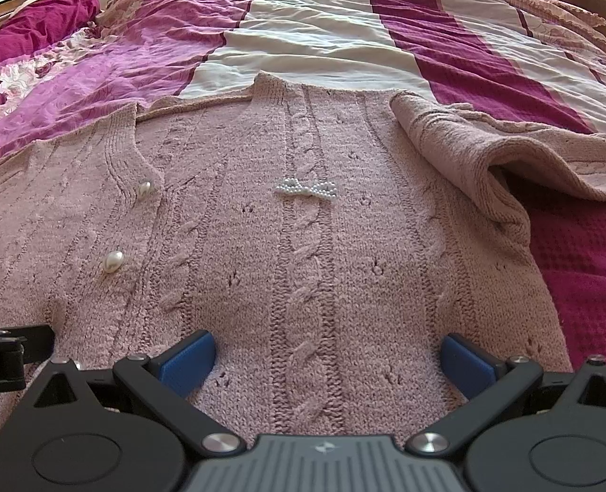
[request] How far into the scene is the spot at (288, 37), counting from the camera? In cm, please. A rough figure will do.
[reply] 51
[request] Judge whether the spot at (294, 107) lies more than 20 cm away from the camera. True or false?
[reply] True
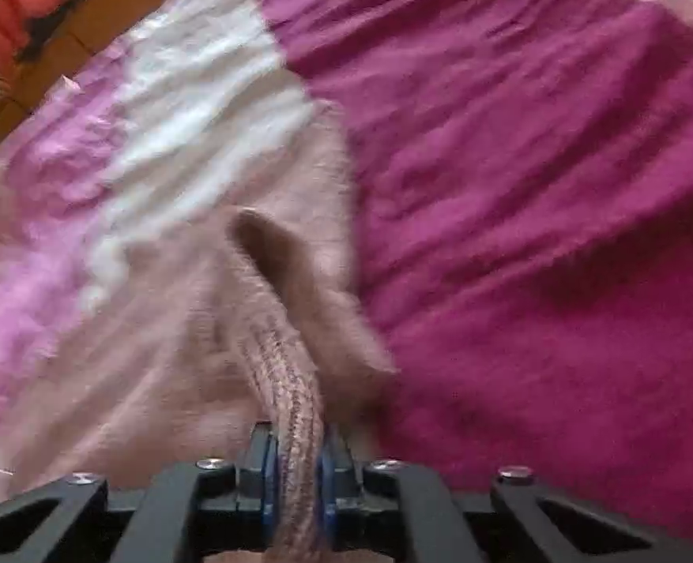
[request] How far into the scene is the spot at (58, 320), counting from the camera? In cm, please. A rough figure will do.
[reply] 55
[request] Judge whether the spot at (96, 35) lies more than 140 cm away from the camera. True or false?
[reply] True
